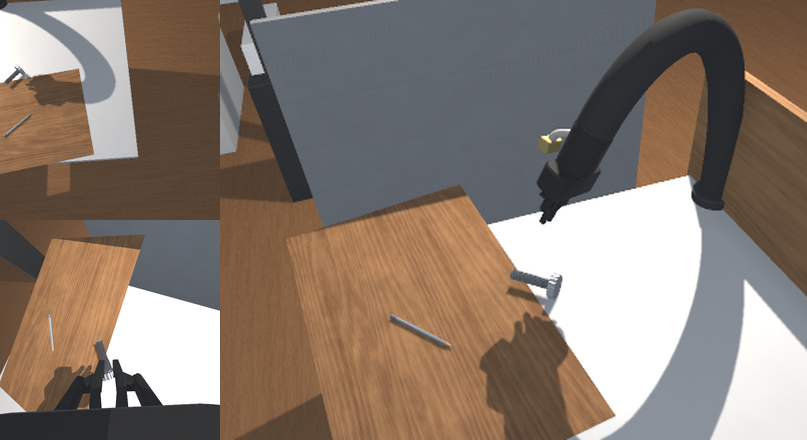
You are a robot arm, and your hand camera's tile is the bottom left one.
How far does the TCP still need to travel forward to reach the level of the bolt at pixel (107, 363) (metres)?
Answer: about 0.099 m
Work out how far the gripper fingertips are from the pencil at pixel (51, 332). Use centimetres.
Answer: about 29.0 cm
